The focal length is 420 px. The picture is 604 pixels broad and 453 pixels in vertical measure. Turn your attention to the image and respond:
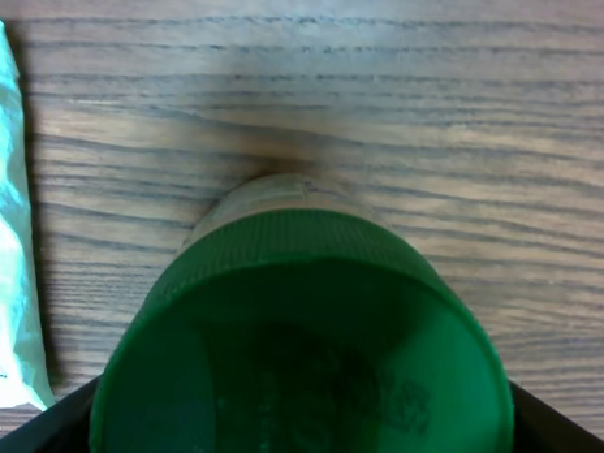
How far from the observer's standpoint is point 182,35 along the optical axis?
12.6cm

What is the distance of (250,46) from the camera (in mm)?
128

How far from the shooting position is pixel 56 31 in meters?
0.124

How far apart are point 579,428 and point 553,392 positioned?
121 mm

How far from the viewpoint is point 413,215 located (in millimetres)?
143

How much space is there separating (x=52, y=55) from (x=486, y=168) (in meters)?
0.140

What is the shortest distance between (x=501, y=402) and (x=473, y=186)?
9.0cm

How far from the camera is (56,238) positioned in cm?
13.9

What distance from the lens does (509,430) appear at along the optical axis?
0.066 meters

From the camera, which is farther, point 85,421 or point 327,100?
point 327,100

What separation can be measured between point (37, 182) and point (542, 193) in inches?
6.58

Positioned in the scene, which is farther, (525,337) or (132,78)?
(525,337)

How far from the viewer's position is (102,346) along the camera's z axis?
14.8cm

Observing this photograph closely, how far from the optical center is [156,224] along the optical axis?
0.457 feet

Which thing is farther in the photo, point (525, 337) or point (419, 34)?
point (525, 337)

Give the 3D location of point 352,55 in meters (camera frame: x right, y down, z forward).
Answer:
(0.016, -0.053, 0.130)

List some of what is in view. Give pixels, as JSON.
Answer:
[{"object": "green cap", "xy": [301, 335]}]

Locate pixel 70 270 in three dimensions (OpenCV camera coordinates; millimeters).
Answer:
(-77, 15, 141)
